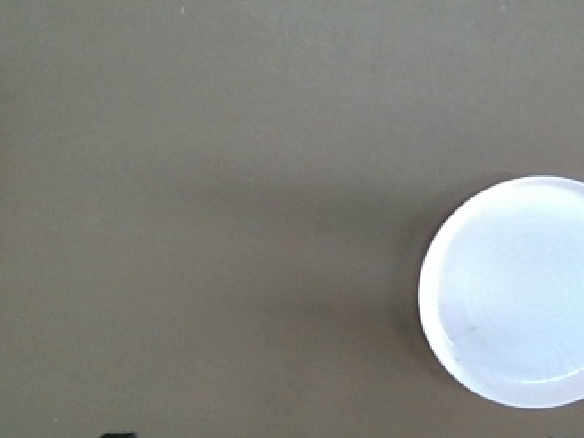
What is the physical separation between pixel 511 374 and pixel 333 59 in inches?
11.22

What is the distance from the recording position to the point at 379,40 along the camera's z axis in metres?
0.51

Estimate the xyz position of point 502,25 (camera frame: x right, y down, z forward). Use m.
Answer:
(0.157, -0.144, 0.497)

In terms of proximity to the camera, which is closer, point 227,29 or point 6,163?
point 227,29

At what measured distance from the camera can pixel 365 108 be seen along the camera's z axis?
0.52 m

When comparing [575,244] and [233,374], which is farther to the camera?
[233,374]

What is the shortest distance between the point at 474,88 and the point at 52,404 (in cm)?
43.1

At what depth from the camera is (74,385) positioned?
60.5 centimetres

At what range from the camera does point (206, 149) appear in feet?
1.80

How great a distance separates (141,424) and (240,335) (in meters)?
0.12

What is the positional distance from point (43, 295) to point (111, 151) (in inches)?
5.24

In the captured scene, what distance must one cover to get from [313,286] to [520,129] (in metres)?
0.20

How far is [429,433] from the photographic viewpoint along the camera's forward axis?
22.28 inches

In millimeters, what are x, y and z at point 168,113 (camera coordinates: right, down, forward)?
(-93, -81, 549)

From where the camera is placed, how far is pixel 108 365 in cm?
59.7

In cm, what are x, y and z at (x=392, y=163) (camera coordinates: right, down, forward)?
(7.8, -4.3, 52.9)

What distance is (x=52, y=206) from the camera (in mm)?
578

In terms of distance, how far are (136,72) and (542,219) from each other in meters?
0.33

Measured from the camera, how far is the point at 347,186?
0.54m

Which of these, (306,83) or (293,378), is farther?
(293,378)

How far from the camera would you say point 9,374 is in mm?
612
